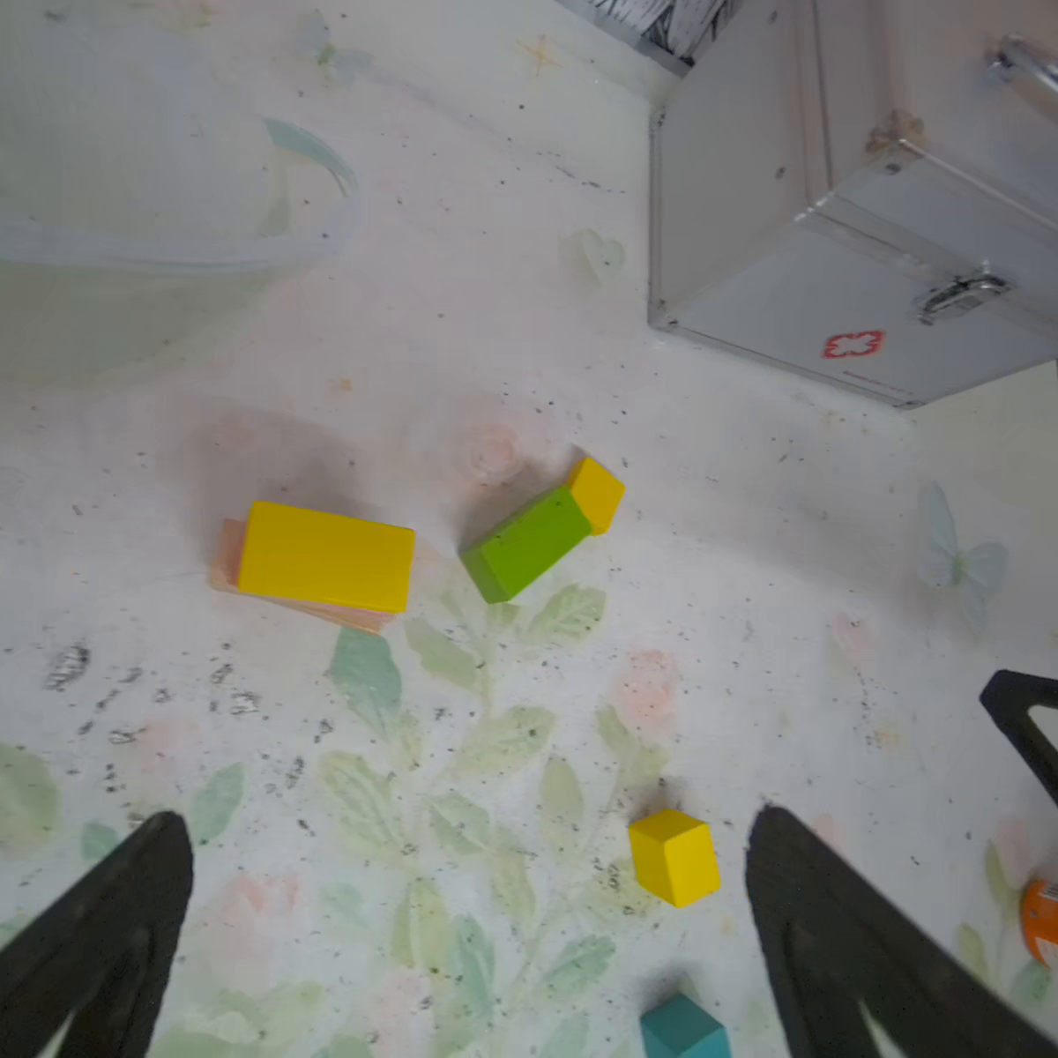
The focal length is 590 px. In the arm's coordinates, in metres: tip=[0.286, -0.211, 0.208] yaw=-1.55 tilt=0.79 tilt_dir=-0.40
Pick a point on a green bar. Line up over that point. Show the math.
Green bar: at (508, 560)
Going straight down, the gripper lands at: (303, 732)
Error right in the image ≈ 0.090 m
Error up in the image ≈ 0.073 m
Image right, in the arm's axes = (cos(yaw), sin(yaw)) = (cos(-1.55), sin(-1.55)) = (0.021, -1.000)
Image up, in the arm's axes = (-sin(yaw), cos(yaw)) = (1.000, 0.021)
Move = error right · image right + error up · image up = 0.090 · (0.021, -1.000) + 0.073 · (1.000, 0.021) = (0.075, -0.088) m
Target = tip + move = (0.286, -0.211) + (0.075, -0.088) = (0.361, -0.299) m
Distance to move = √(0.075² + (-0.088)²) = 0.116 m
Lined up before moving (within 0.02 m)? 0.116 ≥ 0.02, so no
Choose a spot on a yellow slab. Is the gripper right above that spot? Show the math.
Yellow slab: at (314, 556)
Going straight down, the gripper lands at: (303, 732)
Error right in the image ≈ -0.009 m
Error up in the image ≈ 0.063 m
Image right, in the arm's axes = (cos(yaw), sin(yaw)) = (cos(-1.55), sin(-1.55)) = (0.021, -1.000)
Image up, in the arm's axes = (-sin(yaw), cos(yaw)) = (1.000, 0.021)
Move = error right · image right + error up · image up = -0.009 · (0.021, -1.000) + 0.063 · (1.000, 0.021) = (0.063, 0.010) m
Target = tip + move = (0.286, -0.211) + (0.063, 0.010) = (0.349, -0.201) m
Distance to move = √(0.063² + 0.010²) = 0.064 m
Lined up (within 0.02 m)? 0.064 ≥ 0.02, so no
